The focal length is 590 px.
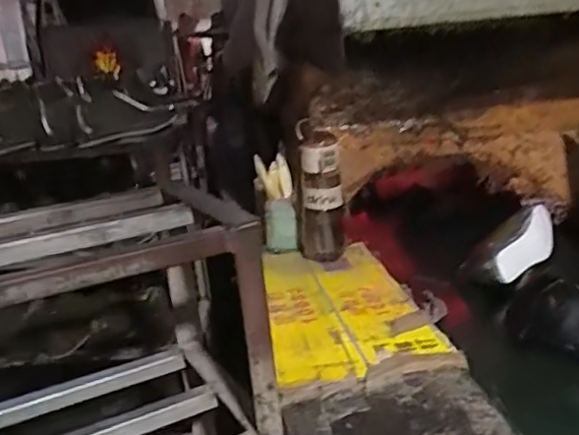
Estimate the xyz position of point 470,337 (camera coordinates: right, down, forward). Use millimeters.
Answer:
(310, 205, 1017)

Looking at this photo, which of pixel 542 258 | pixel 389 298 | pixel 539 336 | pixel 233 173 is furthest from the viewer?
pixel 233 173

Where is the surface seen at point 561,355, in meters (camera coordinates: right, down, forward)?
(0.341, 0.173, 0.742)

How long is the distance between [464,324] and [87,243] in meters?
0.69

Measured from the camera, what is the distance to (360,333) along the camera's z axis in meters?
0.78

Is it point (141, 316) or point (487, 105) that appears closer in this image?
point (487, 105)

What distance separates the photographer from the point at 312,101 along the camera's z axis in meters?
1.03

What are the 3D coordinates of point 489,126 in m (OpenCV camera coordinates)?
(0.375, -0.171, 1.114)

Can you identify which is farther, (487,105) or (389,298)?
(487,105)

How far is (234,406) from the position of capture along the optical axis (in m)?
0.61

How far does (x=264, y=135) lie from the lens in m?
1.29

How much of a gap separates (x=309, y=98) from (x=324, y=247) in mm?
279

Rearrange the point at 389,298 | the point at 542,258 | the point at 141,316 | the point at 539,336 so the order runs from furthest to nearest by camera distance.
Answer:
the point at 141,316
the point at 542,258
the point at 389,298
the point at 539,336

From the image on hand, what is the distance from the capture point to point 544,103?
3.630 feet

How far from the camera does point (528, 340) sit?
2.440 feet

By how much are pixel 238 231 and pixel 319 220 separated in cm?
58.1

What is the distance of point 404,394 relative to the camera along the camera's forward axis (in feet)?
2.16

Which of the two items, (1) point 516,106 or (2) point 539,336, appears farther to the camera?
(1) point 516,106

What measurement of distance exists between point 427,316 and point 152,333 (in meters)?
0.70

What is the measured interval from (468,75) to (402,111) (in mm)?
130

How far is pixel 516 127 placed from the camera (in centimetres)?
110.5

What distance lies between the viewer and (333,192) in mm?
1008

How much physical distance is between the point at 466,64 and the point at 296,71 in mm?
289
